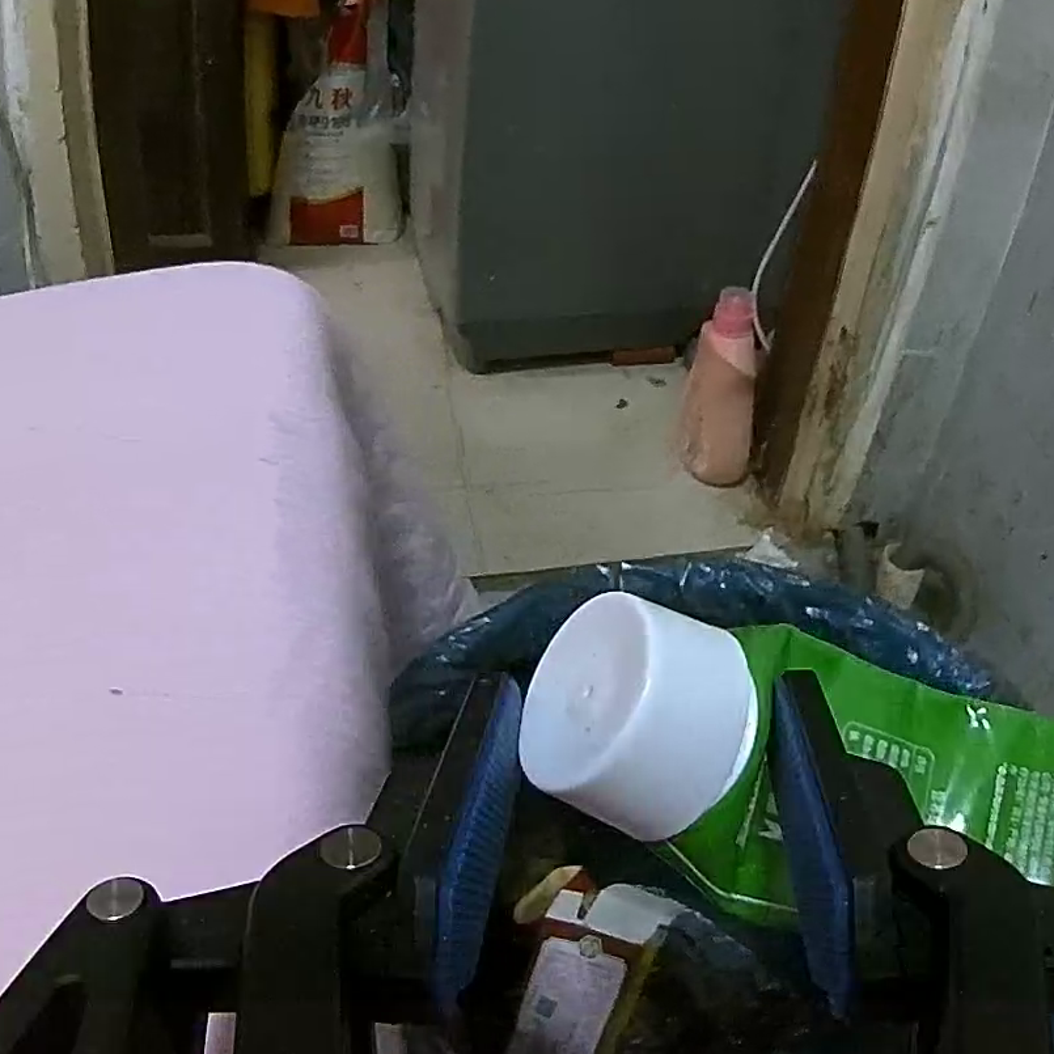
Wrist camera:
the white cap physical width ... 3 centimeters
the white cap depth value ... 10 centimeters
